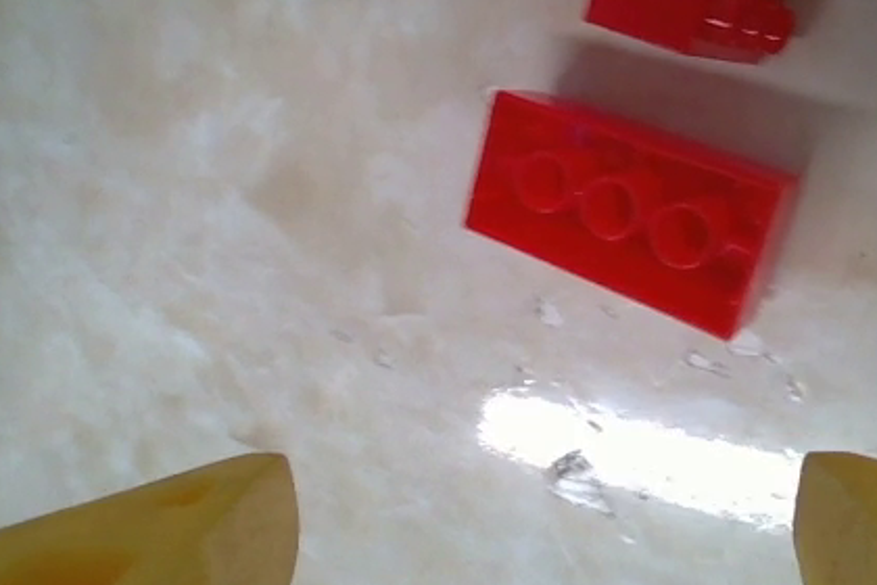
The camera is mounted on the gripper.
- my fingertips and the flat red lego, less than 1.3 inches apart?
- No
